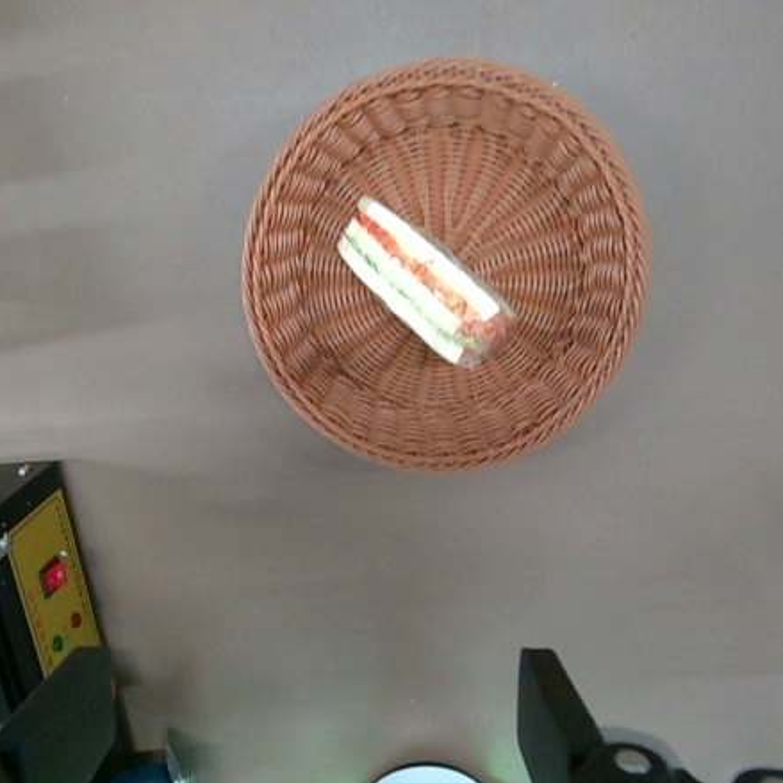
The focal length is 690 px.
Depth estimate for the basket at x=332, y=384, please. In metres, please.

0.56

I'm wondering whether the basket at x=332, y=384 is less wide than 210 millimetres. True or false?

False.

